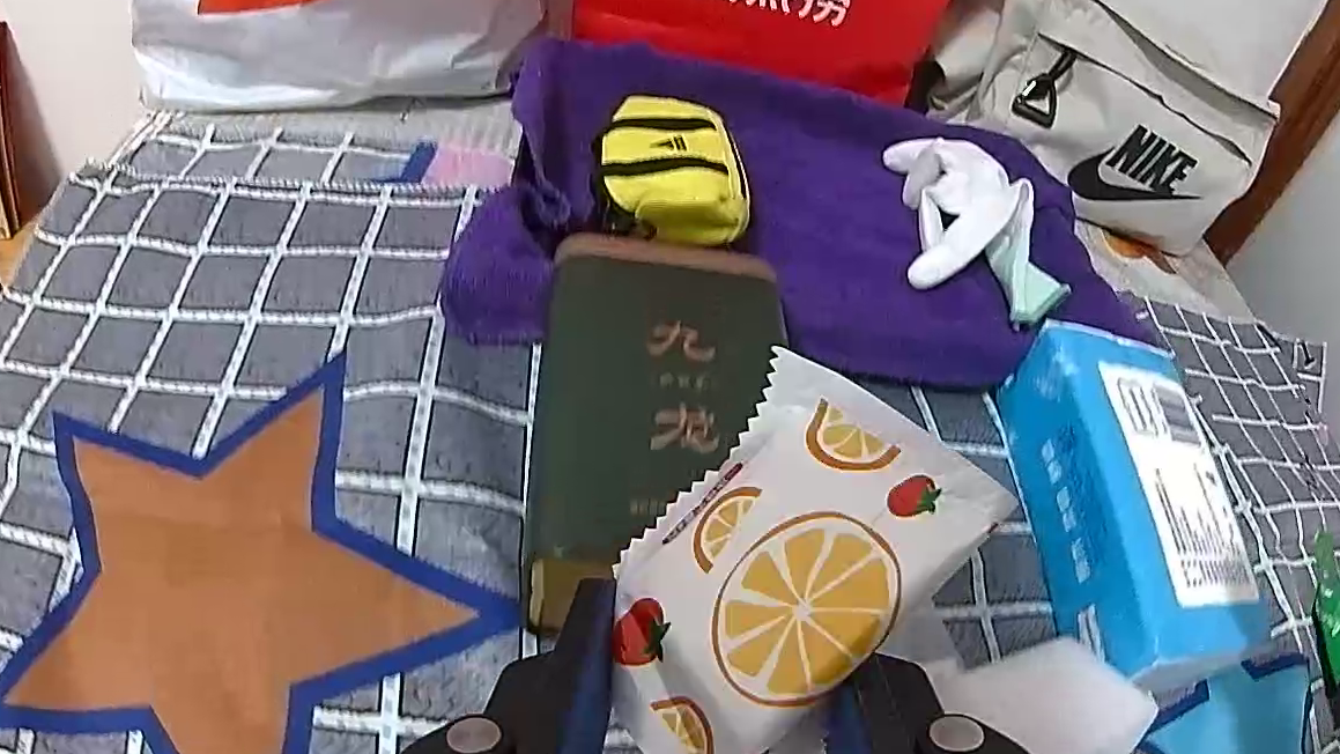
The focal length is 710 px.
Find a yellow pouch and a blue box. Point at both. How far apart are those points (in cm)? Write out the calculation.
Yellow pouch: at (667, 168), depth ≈ 31.3 cm
Blue box: at (1149, 575), depth ≈ 21.9 cm
Gap in the image plane ≈ 24.8 cm
Depth gap = 31.3 - 21.9 = 9.4 cm
Total distance = √(gap in the image plane² + depth gap²) = √(24.8² + 9.4²) = 26.5 cm
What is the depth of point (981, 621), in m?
0.255
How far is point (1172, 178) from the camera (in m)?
0.453
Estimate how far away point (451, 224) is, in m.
0.301
